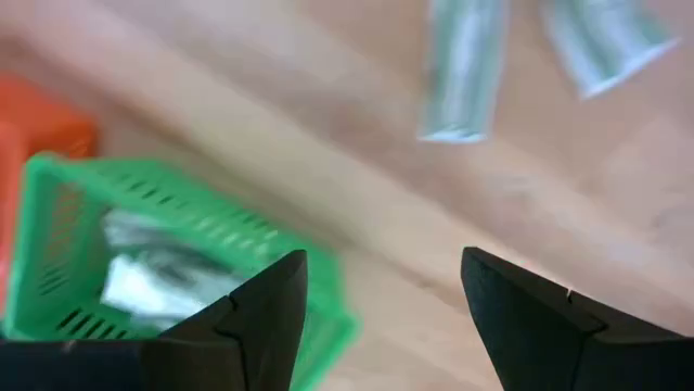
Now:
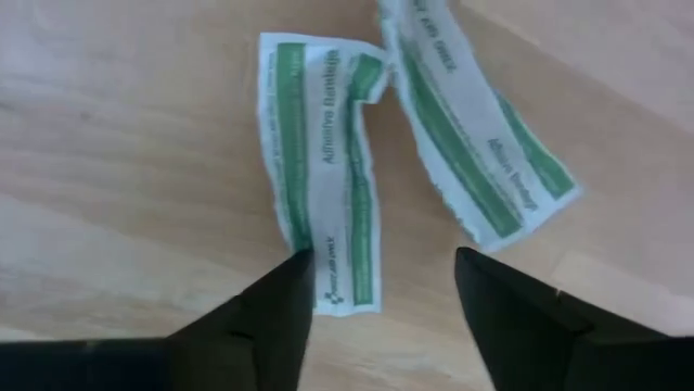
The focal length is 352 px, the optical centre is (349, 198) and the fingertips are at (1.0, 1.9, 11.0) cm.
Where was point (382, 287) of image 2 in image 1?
[496, 108]
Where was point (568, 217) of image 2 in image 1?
[653, 72]
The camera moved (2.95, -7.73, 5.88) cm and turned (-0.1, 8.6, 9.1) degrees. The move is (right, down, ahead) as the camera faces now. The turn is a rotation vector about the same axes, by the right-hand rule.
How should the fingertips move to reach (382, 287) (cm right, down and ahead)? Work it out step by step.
Same point in image 1: (496, 108)
Lens distortion: small
With the camera's turn undone = (496, 108) rotated by (0.1, -8.6, -9.1) degrees = (422, 94)
Shift in y = 94 - 287 = -193 px
Pixels from centre = 94 - 198 = -104 px
Depth = (focal length × move down - pixels from centre × move ahead) / shift = (352 × (-7.73) - (-104) × 5.88) / (-193) = (-2720.96 - (-611.52)) / (-193) = -2109.44 / (-193) = 10.9 cm
Right of the camera = (x - centre x) × depth / focal length = (382 - 349) × 10.9 / 352 = 1.0 cm
Down from the camera = (y - centre y) × depth / focal length = (287 - 198) × 10.9 / 352 = 2.8 cm
From the fingertips = (right, down, depth) - fingertips = (1.0, 2.8, 10.9) - (1.0, 1.9, 11.0) = (0.0, 0.9, -0.1) cm
Would the fingertips close on that exact spot? yes
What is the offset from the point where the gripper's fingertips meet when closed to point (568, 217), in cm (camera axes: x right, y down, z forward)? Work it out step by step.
Same point in image 1: (653, 72)
Lens distortion: small
With the camera's turn undone = (653, 72) rotated by (0.1, -8.6, -9.1) degrees = (551, 46)
Shift in y = 46 - 217 = -171 px
Pixels from centre = 46 - 198 = -152 px
Depth = (focal length × move down - pixels from centre × move ahead) / shift = (352 × (-7.73) - (-152) × 5.88) / (-171) = (-2720.96 - (-893.76)) / (-171) = -1827.2 / (-171) = 10.7 cm
Right of the camera = (x - centre x) × depth / focal length = (568 - 349) × 10.7 / 352 = 6.7 cm
Down from the camera = (y - centre y) × depth / focal length = (217 - 198) × 10.7 / 352 = 0.6 cm
From the fingertips = (right, down, depth) - fingertips = (6.7, 0.6, 10.7) - (1.0, 1.9, 11.0) = (5.7, -1.3, -0.3) cm
Would the fingertips close on that exact spot? no
